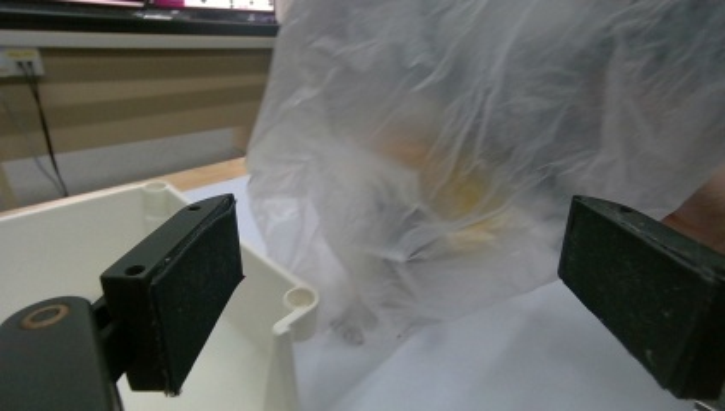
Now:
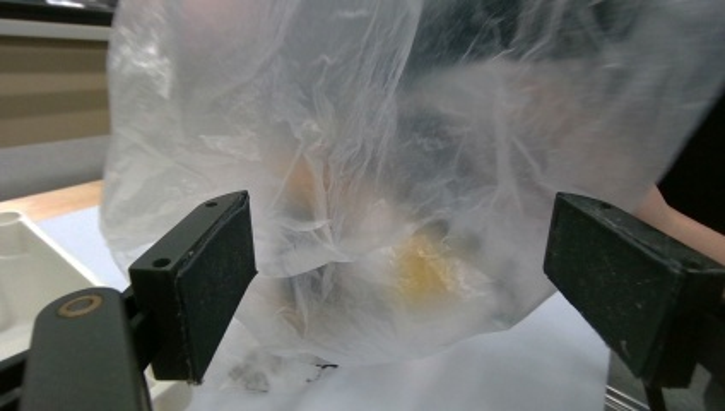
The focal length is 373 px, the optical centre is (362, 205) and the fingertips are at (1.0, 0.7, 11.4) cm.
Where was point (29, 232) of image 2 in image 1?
[174, 198]
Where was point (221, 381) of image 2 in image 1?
[325, 327]
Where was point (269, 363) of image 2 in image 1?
[363, 320]
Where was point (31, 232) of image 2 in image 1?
[175, 198]
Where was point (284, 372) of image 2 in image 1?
[379, 328]
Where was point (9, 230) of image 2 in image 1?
[158, 196]
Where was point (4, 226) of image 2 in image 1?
[154, 193]
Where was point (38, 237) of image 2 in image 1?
[180, 202]
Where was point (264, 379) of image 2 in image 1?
[359, 332]
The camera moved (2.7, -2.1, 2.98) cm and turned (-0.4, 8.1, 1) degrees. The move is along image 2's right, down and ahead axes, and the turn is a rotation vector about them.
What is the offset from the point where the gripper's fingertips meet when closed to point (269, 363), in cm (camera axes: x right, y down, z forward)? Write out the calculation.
Match in image 1: (363, 320)
Lens distortion: small
Corrected for the turn = (363, 320) rotated by (0.4, -8.1, -1) degrees = (312, 319)
Shift in y = 319 - 363 = -44 px
Pixels from centre = 319 - 205 = 114 px
Depth = (focal length * move down - pixels from centre * move ahead) / shift = (373 * (-2.1) - 114 * 2.98) / (-44) = (-783.3 - 339.72) / (-44) = -1123.02 / (-44) = 25.5 cm
Right of the camera = (x - centre x) * depth / focal length = (269 - 362) * 25.5 / 373 = -6.4 cm
Down from the camera = (y - centre y) * depth / focal length = (363 - 205) * 25.5 / 373 = 10.8 cm
Offset = (right, down, depth) - fingertips = (-6.4, 10.8, 25.5) - (1.0, 0.7, 11.4) = (-7.4, 10.1, 14.1) cm
Would closing now pinch that exact spot? no
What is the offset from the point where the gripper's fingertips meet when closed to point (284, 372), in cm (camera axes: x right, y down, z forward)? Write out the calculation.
Match in image 1: (379, 328)
Lens distortion: small
Corrected for the turn = (379, 328) rotated by (0.4, -8.1, -1) degrees = (328, 326)
Shift in y = 326 - 372 = -46 px
Pixels from centre = 326 - 205 = 121 px
Depth = (focal length * move down - pixels from centre * move ahead) / shift = (373 * (-2.1) - 121 * 2.98) / (-46) = (-783.3 - 360.58) / (-46) = -1143.88 / (-46) = 24.9 cm
Right of the camera = (x - centre x) * depth / focal length = (284 - 362) * 24.9 / 373 = -5.2 cm
Down from the camera = (y - centre y) * depth / focal length = (372 - 205) * 24.9 / 373 = 11.1 cm
Offset = (right, down, depth) - fingertips = (-5.2, 11.1, 24.9) - (1.0, 0.7, 11.4) = (-6.2, 10.4, 13.5) cm
Would closing now pinch that exact spot? no
